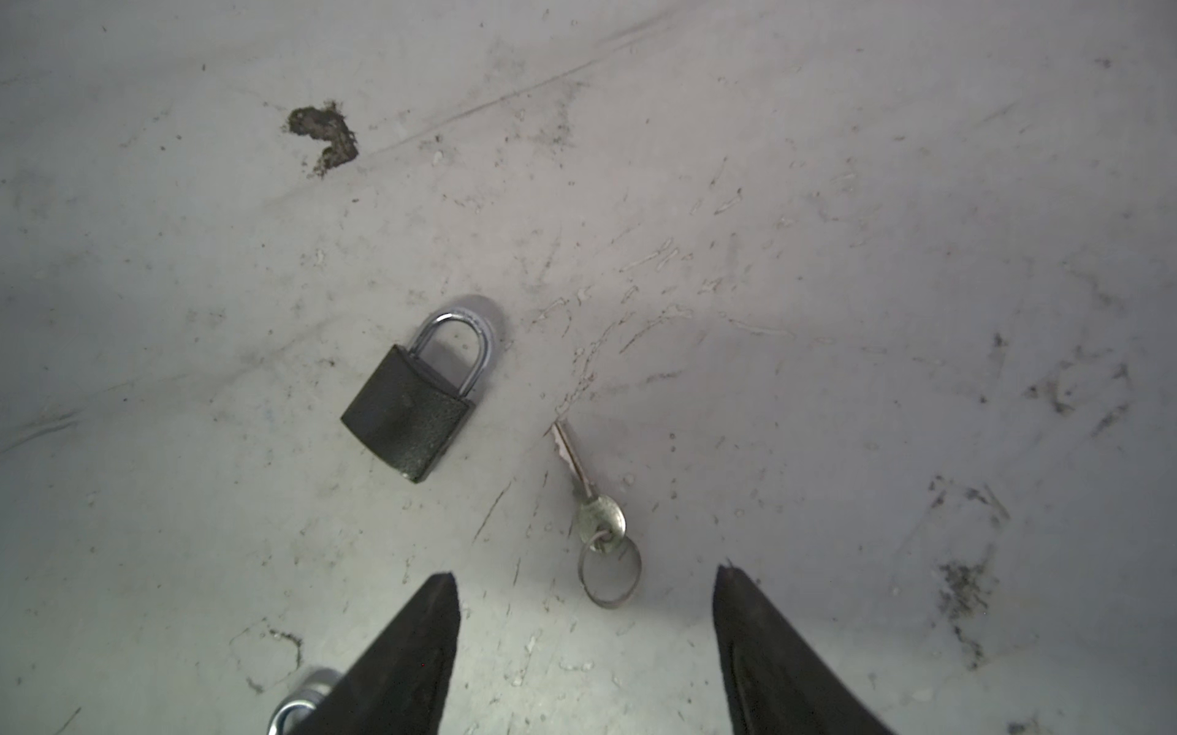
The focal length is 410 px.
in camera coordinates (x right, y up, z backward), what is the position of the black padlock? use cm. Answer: (-5.4, -1.7, -12.7)
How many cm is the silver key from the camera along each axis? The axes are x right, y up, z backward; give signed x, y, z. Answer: (0.5, -4.7, -13.1)
